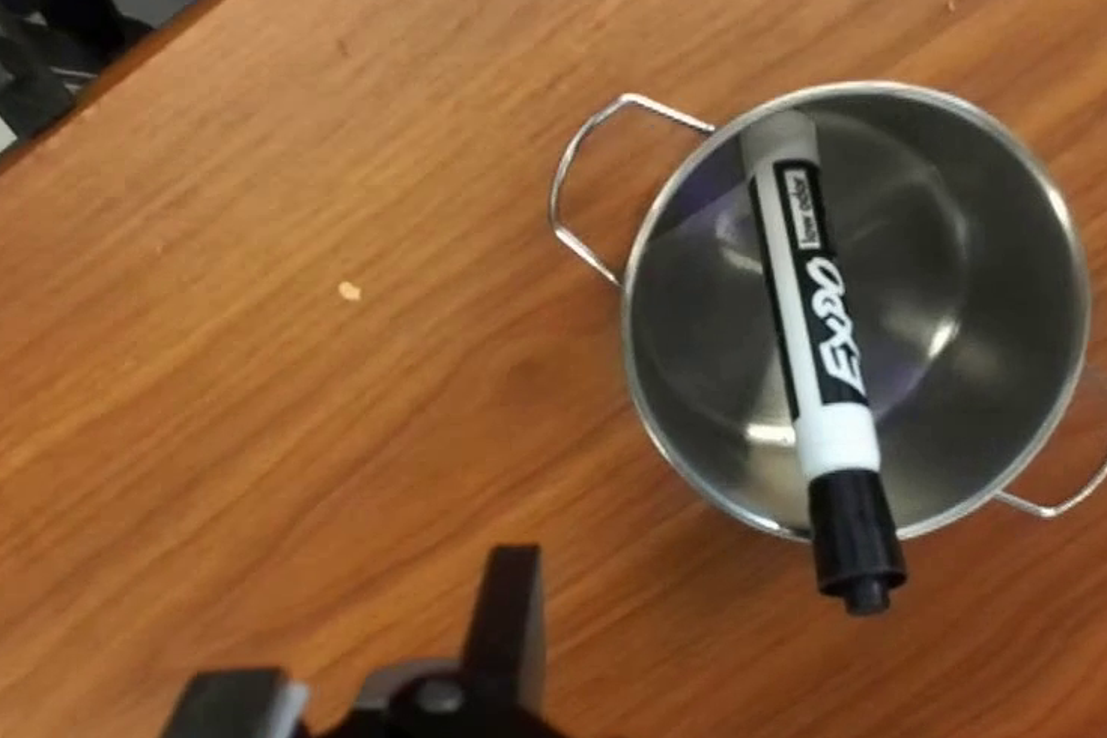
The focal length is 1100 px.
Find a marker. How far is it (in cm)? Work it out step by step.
Pixel: (838, 451)
Endpoints: (782, 371), (859, 356)
Span in pixels = sqrt((859 - 782)^2 + (371 - 356)^2) = 78 px
Actual span ≈ 1.6 cm
Distance from the camera = focal length * actual span / span in pixels = 1100 * 1.6 / 78 = 22.6 cm
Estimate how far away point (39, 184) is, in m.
0.273
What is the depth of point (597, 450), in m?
0.297
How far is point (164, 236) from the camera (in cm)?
27.8
